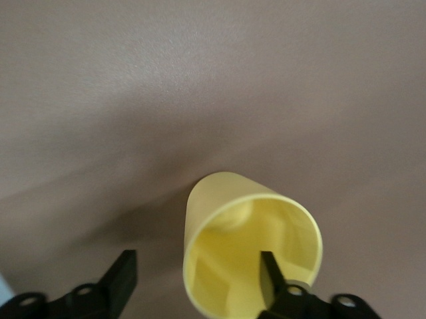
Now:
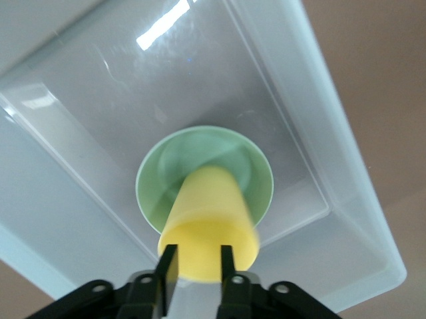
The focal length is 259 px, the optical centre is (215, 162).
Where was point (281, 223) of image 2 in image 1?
out of view
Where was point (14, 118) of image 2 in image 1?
out of view
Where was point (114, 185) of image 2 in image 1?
out of view
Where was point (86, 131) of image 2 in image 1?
out of view
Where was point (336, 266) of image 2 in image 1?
out of view
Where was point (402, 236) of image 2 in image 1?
out of view
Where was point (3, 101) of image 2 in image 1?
out of view
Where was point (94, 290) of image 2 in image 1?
on the gripper
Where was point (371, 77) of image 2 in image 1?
out of view
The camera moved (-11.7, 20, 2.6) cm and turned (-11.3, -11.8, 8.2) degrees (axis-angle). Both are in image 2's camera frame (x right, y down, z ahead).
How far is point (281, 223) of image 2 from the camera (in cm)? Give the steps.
Match in image 1: out of view, so can't triangulate
Estimated depth ≈ 30.1 cm
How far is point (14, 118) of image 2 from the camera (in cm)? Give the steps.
Match in image 1: out of view, so can't triangulate
Estimated depth ≈ 23.5 cm
